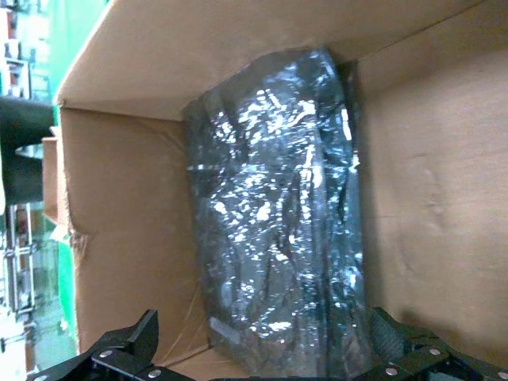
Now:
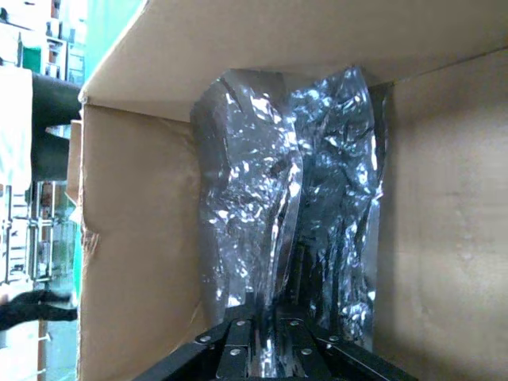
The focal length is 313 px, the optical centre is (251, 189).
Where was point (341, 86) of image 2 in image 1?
[309, 66]
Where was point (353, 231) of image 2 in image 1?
[335, 201]
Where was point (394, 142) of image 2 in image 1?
[363, 114]
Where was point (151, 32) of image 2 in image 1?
[124, 24]
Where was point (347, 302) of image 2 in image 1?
[337, 268]
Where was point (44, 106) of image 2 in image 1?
[11, 127]
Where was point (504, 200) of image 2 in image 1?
[466, 154]
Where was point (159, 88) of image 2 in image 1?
[134, 84]
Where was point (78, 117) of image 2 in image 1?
[50, 134]
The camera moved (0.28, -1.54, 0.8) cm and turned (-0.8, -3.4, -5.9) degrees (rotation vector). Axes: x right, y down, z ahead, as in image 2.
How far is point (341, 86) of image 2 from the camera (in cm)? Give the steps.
Same point in image 1: (309, 66)
Lens distortion: small
With the camera's turn undone = (309, 66) rotated by (0.8, 3.4, 5.9) degrees = (342, 67)
Disparity in y = 67 - 86 = -19 px
Pixels from centre = 67 - 189 = -122 px
Depth = (focal length × move down - pixels from centre × move ahead) / disparity = (313 × (-1.54) - (-122) × 0.8) / (-19) = (-482.02 - (-97.6)) / (-19) = -384.42 / (-19) = 20.2 cm
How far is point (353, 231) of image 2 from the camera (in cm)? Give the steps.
Same point in image 1: (335, 201)
Lens distortion: small
With the camera's turn undone = (335, 201) rotated by (0.8, 3.4, 5.9) degrees = (354, 206)
Disparity in y = 206 - 231 = -25 px
Pixels from centre = 206 - 189 = 17 px
Depth = (focal length × move down - pixels from centre × move ahead) / disparity = (313 × (-1.54) - 17 × 0.8) / (-25) = (-482.02 - 13.6) / (-25) = -495.62 / (-25) = 19.8 cm
